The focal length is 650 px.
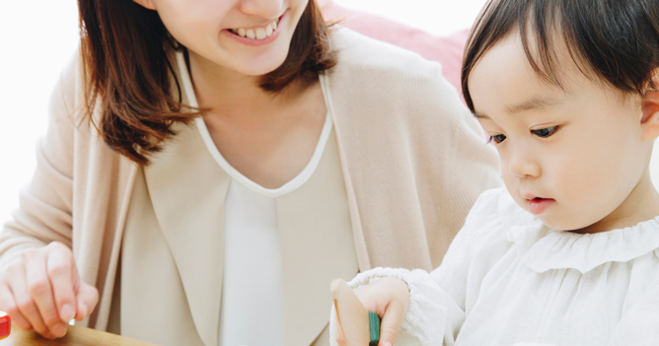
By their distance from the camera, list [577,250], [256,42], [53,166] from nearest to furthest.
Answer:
[577,250]
[256,42]
[53,166]

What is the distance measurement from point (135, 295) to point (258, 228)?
0.23 metres

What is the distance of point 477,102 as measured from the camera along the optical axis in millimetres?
601

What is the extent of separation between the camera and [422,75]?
1150mm

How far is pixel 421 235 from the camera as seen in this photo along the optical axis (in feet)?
3.65

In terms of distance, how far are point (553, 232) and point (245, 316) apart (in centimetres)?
62

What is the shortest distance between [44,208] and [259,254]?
40 cm

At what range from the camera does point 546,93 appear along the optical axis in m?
0.55

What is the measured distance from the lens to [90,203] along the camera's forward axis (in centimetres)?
110

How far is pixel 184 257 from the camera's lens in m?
1.10

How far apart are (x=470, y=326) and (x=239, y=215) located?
564 millimetres

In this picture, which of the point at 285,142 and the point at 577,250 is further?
the point at 285,142

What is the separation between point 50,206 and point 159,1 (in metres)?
0.43

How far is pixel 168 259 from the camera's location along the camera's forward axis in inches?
43.7

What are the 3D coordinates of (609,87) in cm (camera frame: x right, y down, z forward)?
(24, -7, 55)

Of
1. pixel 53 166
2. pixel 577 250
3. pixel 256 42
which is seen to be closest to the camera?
pixel 577 250

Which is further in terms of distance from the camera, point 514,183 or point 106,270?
point 106,270

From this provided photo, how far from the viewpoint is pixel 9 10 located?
2076 millimetres

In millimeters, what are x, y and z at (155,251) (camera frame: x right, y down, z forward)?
(-297, 134, 1114)

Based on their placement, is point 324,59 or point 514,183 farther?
point 324,59

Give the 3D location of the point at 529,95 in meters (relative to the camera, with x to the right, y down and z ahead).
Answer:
(0.17, -0.07, 0.55)

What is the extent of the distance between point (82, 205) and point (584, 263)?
0.86 meters

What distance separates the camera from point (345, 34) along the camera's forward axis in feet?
4.04
